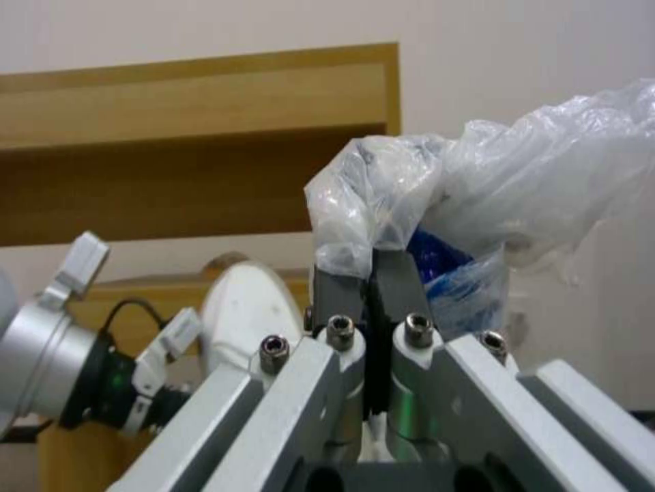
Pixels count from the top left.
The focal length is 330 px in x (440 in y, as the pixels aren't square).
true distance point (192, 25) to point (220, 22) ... 10.0 centimetres
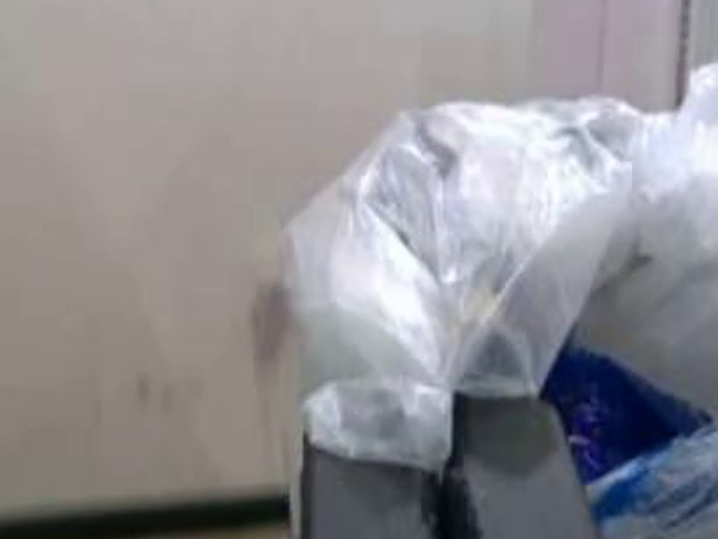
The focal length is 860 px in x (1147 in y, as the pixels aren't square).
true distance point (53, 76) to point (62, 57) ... 2.7 centimetres
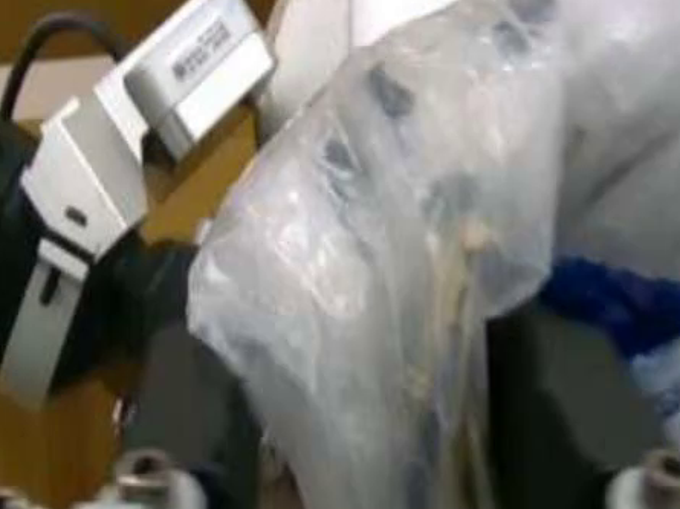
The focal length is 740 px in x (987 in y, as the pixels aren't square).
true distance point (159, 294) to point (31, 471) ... 54.9 centimetres
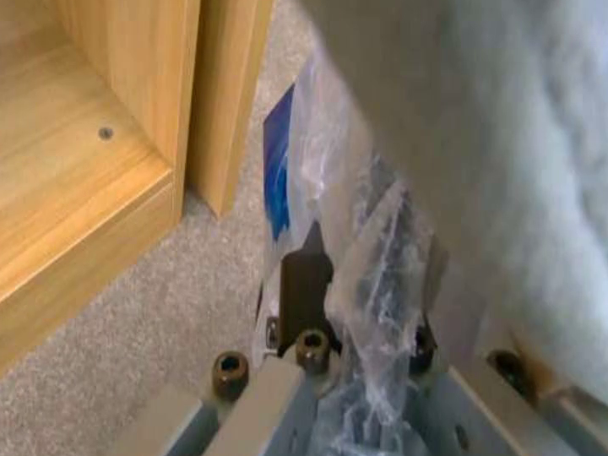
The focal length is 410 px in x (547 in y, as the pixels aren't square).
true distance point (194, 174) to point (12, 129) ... 19.7 centimetres
